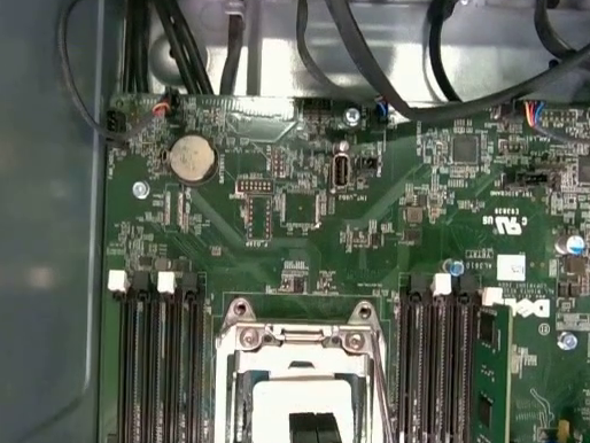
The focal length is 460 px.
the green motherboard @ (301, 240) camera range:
0.21 meters
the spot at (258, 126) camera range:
0.21 meters
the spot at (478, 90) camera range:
0.22 meters
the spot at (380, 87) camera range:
0.17 meters
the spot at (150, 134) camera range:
0.21 meters
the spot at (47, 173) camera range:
0.16 meters
